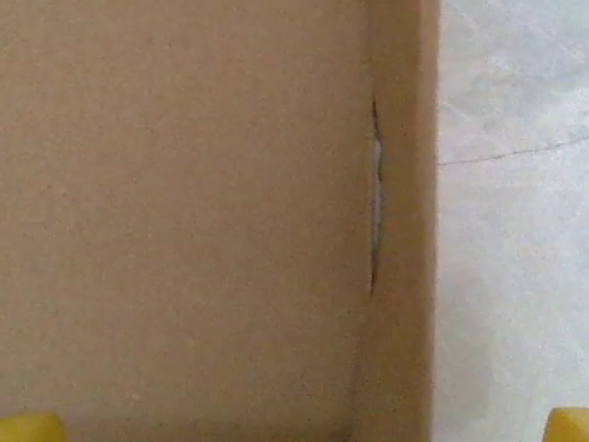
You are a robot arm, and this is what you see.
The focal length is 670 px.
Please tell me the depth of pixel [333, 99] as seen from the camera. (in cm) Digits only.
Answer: 15.3
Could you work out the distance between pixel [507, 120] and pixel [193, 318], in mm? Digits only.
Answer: 85
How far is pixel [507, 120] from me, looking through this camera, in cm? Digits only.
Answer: 15.1
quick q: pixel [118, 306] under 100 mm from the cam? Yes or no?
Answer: no
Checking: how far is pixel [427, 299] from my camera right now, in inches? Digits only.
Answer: 5.0
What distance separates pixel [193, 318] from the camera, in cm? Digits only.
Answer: 15.6
